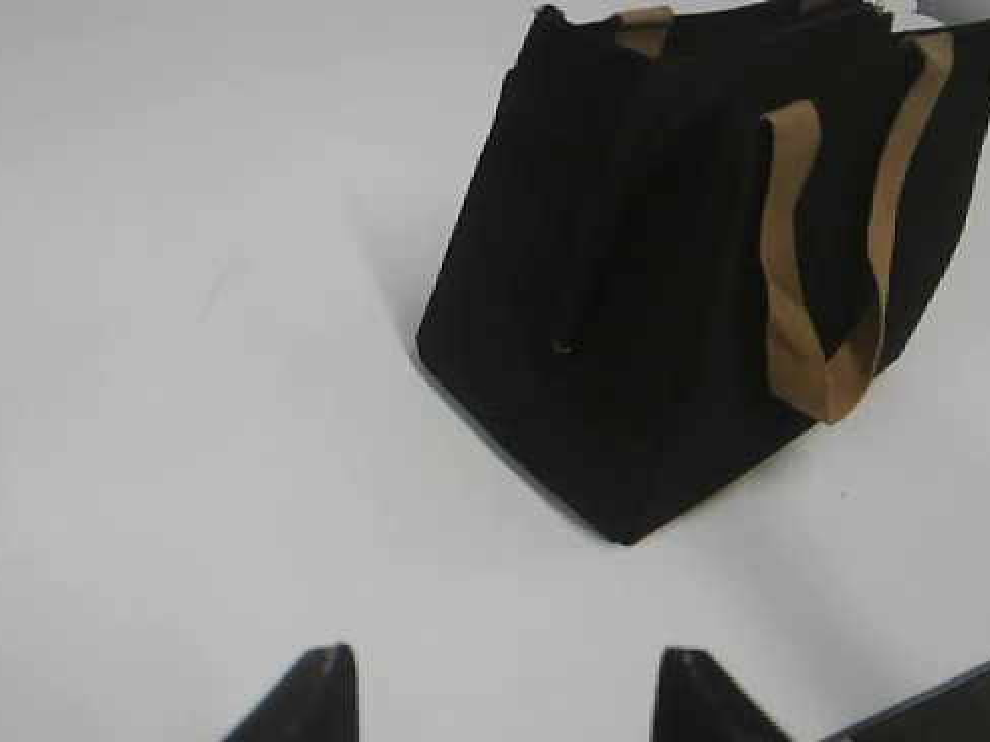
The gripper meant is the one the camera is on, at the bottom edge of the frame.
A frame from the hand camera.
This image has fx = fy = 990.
what depth is the black bag @ <680, 170> at

around 34.3 cm

Determine the lateral and vertical displacement of the end effector required to align it with the black bag @ <680, 170> in the gripper's own frame.

6.1 cm right; 4.5 cm up

